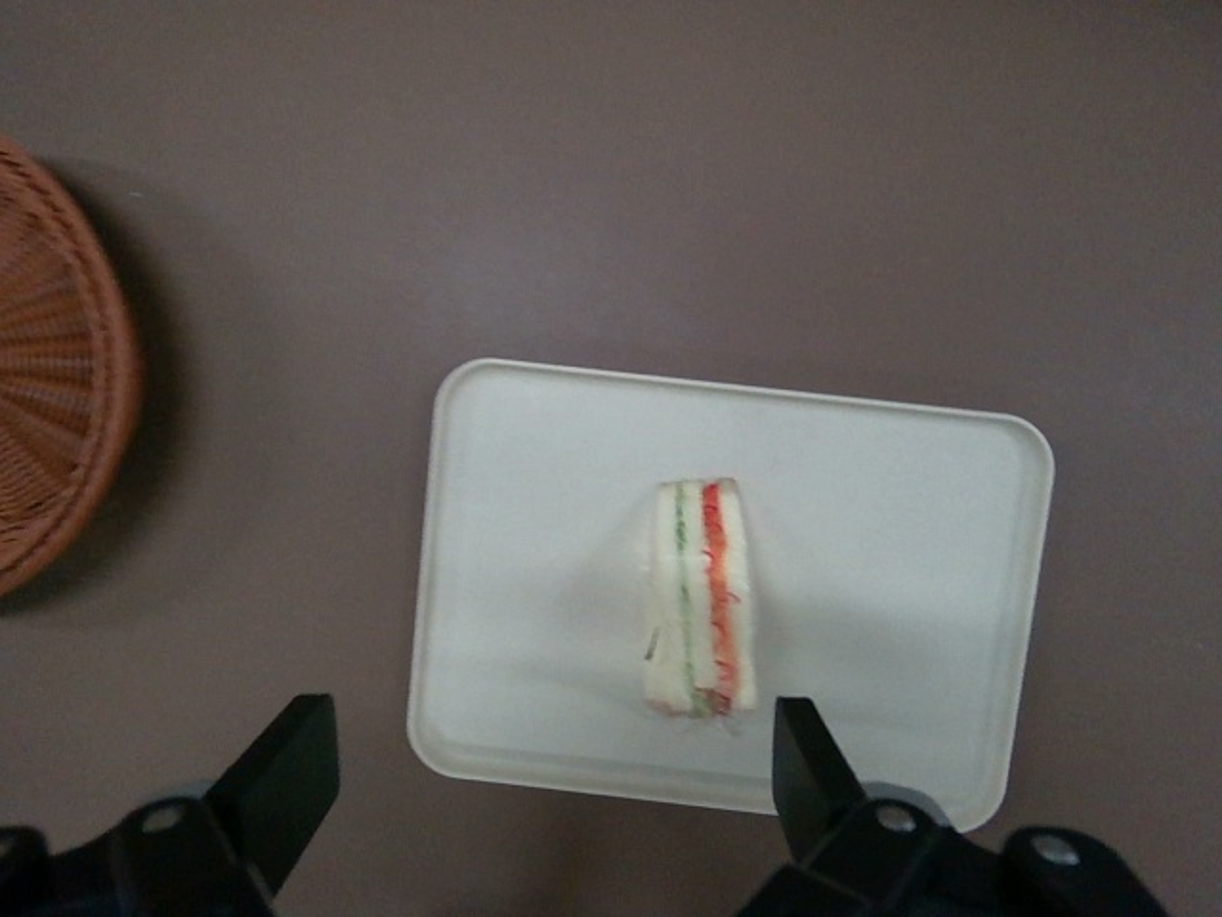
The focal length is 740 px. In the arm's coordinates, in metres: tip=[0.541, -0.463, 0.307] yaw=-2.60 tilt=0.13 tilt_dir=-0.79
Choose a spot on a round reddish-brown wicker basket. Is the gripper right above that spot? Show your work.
Round reddish-brown wicker basket: at (69, 363)
Going straight down, the gripper lands at: (609, 533)
Gap right in the image ≈ -0.329 m
Gap up in the image ≈ 0.108 m
Image right, in the arm's axes = (cos(yaw), sin(yaw)) = (cos(-2.60), sin(-2.60)) = (-0.857, -0.516)
Image up, in the arm's axes = (-sin(yaw), cos(yaw)) = (0.516, -0.857)
Move = gap right × image right + gap up × image up = -0.329 × (-0.857, -0.516) + 0.108 × (0.516, -0.857) = (0.338, 0.077) m
Goal = tip + move = (0.541, -0.463) + (0.338, 0.077) = (0.879, -0.386) m
Length of the move = √(0.338² + 0.077²) = 0.347 m
Lined up (within 0.02 m)? 0.347 ≥ 0.02, so no
